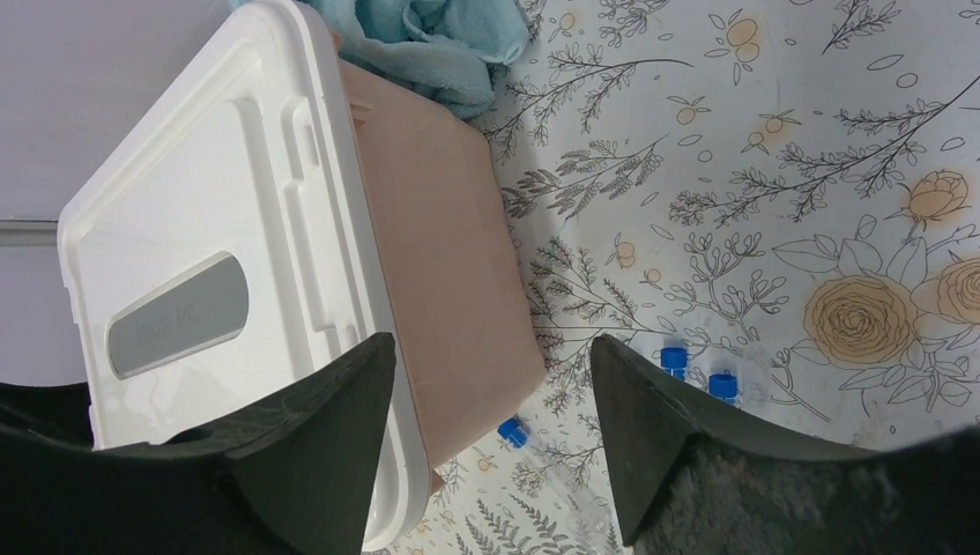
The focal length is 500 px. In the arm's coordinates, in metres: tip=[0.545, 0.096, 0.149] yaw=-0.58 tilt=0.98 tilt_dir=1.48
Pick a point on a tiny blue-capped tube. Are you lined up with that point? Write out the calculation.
Tiny blue-capped tube: pixel (722, 382)
Spot straight below the gripper: (649, 304)
Offset right in the picture: about 0.039 m
Offset up in the picture: about -0.034 m
Picture right, in the arm's axes = (cos(yaw), sin(yaw)) = (cos(-0.58), sin(-0.58)) = (0.836, -0.548)
Picture up, in the arm's axes = (-sin(yaw), cos(yaw)) = (0.548, 0.836)
Move = offset right * picture right + offset up * picture up = 0.039 * (0.836, -0.548) + (-0.034) * (0.548, 0.836) = (0.014, -0.050) m
New position = tip + move = (0.545, 0.096) + (0.014, -0.050) = (0.559, 0.046) m
Length of the move = sqrt(0.014^2 + (-0.050)^2) = 0.052 m
Lined up (within 0.02 m)? 0.052 >= 0.02, so no
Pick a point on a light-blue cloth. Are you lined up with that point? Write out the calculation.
Light-blue cloth: pixel (433, 58)
Spot straight below the gripper: (649, 304)
Offset right in the picture: about -0.097 m
Offset up in the picture: about 0.132 m
Picture right, in the arm's axes = (cos(yaw), sin(yaw)) = (cos(-0.58), sin(-0.58)) = (0.836, -0.548)
Picture up, in the arm's axes = (-sin(yaw), cos(yaw)) = (0.548, 0.836)
Move = offset right * picture right + offset up * picture up = -0.097 * (0.836, -0.548) + 0.132 * (0.548, 0.836) = (-0.009, 0.164) m
New position = tip + move = (0.545, 0.096) + (-0.009, 0.164) = (0.536, 0.260) m
Length of the move = sqrt((-0.009)^2 + 0.164^2) = 0.164 m
Lined up (within 0.02 m)? 0.164 >= 0.02, so no
